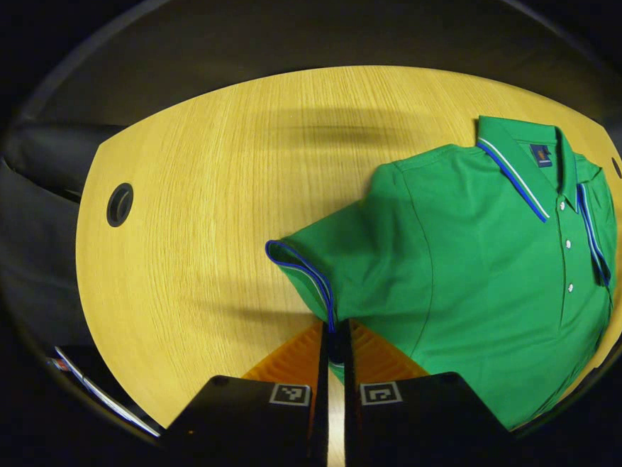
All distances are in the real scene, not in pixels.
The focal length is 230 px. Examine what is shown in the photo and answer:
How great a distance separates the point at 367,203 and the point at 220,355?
176mm

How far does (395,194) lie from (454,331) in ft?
0.41

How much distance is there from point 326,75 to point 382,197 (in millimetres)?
163

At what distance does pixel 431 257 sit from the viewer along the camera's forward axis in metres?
0.14

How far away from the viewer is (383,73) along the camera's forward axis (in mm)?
172

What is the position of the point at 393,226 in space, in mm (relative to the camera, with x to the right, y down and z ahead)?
(57, -6, 148)

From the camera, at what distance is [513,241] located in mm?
128

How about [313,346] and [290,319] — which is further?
[290,319]

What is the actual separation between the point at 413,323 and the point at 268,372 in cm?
10.3

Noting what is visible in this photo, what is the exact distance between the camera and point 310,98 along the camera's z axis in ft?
0.58

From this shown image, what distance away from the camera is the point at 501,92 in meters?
0.15

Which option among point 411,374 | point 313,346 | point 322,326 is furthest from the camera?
point 322,326

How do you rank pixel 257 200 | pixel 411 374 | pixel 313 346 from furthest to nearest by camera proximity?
1. pixel 257 200
2. pixel 313 346
3. pixel 411 374

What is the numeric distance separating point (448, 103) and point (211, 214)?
9.70 inches

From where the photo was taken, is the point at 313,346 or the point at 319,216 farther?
the point at 319,216

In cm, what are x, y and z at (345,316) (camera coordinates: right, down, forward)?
(2.2, 6.4, 14.3)

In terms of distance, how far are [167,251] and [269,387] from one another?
15.9 centimetres

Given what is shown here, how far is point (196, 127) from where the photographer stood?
190 millimetres

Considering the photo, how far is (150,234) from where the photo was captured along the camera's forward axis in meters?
0.18

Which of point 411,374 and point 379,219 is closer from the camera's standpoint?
point 411,374

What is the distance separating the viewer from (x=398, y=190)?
15.2cm

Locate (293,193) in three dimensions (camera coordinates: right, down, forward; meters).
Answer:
(-0.013, -0.033, 0.162)

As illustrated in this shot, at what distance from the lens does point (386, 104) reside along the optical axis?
0.17 m
